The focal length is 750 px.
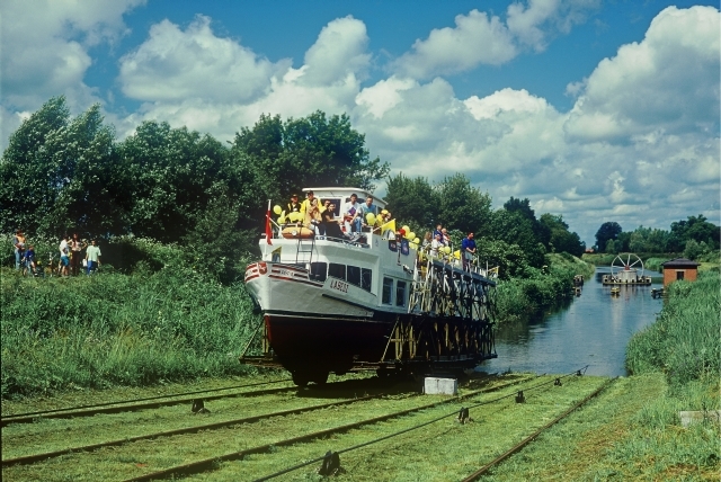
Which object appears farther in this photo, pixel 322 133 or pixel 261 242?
pixel 322 133

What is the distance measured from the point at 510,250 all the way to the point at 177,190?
42946 mm

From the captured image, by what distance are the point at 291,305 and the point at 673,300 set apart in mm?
36059

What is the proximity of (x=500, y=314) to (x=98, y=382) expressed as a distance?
47828 millimetres

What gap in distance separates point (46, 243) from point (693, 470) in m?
29.4

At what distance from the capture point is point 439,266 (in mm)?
25469

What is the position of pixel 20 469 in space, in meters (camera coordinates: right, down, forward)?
(-4.40, 2.96, 9.67)

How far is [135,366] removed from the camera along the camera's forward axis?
63.9 feet

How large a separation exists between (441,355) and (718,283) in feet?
87.2

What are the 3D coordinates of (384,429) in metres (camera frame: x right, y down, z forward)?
(0.47, 3.65, 14.44)

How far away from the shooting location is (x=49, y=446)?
11.3m

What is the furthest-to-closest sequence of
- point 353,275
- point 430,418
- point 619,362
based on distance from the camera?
point 619,362, point 353,275, point 430,418

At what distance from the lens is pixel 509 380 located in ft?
94.2

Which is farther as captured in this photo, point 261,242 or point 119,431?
point 261,242

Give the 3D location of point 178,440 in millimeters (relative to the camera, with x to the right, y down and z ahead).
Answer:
(-2944, 3236, 12070)

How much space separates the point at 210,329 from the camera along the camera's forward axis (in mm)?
25188

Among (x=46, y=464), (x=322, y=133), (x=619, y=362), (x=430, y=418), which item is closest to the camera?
(x=46, y=464)

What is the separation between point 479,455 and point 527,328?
1919 inches

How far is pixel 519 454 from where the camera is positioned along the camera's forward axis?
11.9m

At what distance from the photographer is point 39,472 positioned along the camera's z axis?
31.4 feet

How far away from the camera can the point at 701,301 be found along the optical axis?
105ft

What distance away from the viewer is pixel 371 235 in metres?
20.7

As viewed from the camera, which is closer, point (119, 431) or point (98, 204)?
point (119, 431)
